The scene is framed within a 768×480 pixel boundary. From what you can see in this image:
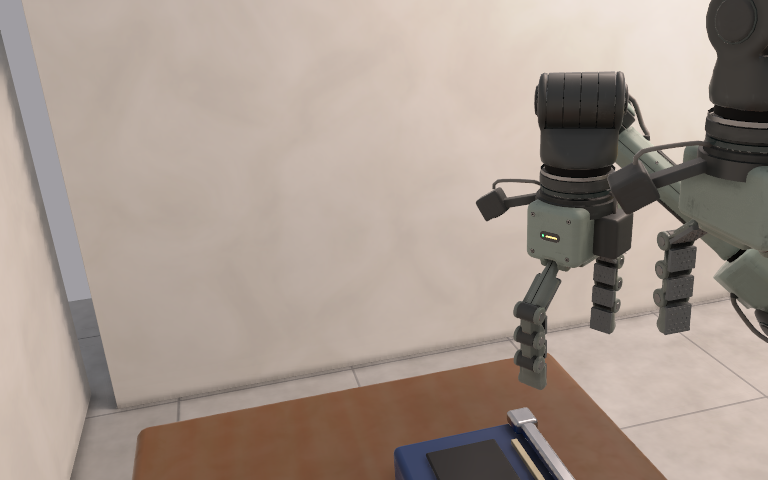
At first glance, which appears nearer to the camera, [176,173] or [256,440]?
[256,440]

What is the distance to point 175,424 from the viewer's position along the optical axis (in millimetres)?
940

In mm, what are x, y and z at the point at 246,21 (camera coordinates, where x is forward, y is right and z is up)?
(2049, -399, 634)

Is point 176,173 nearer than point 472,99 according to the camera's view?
Yes

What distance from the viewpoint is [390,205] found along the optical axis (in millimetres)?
2354

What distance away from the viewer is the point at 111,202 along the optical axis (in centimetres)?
213.2

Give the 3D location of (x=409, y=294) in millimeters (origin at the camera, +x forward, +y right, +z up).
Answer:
(2487, 90, -192)

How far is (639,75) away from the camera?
241.3cm

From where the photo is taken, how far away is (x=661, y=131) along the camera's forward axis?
250.9cm

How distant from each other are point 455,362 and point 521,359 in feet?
6.31

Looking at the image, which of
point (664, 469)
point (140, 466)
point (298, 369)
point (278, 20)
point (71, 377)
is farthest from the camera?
point (298, 369)

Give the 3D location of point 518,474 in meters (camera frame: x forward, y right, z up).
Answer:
(0.728, 0.139, -0.242)

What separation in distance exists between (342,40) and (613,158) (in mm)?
1670

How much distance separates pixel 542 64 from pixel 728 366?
119.0cm

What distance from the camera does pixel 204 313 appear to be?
2.33 m

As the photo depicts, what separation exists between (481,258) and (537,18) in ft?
2.71

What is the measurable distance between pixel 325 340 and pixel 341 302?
0.15 m

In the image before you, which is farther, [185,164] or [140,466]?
[185,164]

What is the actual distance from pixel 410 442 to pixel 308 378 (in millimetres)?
1642

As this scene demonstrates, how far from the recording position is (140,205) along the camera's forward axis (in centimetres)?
215.6

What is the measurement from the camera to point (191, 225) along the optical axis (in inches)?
87.20

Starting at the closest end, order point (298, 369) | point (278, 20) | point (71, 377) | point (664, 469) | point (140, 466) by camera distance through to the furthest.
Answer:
1. point (140, 466)
2. point (664, 469)
3. point (278, 20)
4. point (71, 377)
5. point (298, 369)

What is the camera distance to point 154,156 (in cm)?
211.6
